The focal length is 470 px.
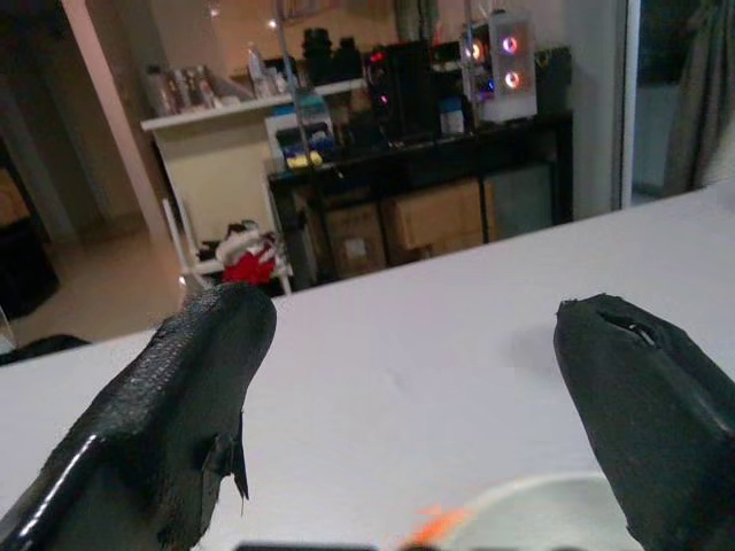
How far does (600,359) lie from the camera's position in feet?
0.27

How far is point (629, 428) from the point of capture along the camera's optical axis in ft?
0.25

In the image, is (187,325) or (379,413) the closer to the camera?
(187,325)

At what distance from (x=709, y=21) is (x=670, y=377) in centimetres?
168.3

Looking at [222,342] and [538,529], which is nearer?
[222,342]

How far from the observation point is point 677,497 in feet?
0.22

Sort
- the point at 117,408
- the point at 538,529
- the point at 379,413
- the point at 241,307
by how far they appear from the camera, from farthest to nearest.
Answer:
the point at 379,413, the point at 538,529, the point at 241,307, the point at 117,408

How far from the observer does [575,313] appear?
0.09m

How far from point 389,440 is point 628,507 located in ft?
0.97

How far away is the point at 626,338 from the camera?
77mm

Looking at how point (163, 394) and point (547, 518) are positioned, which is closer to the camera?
point (163, 394)

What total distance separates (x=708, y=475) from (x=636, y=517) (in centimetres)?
1.7

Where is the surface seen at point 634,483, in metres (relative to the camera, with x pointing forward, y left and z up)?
(0.076, -0.043, -0.034)

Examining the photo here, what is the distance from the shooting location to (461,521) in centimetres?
21.8

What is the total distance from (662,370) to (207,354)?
6.9 cm

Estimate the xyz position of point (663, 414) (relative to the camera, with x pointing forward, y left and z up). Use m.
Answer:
(0.069, -0.043, -0.021)

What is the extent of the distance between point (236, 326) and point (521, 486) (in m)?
0.20

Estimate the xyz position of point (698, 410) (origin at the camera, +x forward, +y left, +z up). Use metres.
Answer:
(0.064, -0.045, -0.019)

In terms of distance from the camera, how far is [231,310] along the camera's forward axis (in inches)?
3.21

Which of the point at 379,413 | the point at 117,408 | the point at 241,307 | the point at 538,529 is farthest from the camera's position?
the point at 379,413

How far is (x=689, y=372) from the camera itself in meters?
0.07

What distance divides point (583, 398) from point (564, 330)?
15 millimetres

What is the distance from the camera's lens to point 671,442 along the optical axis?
67 mm
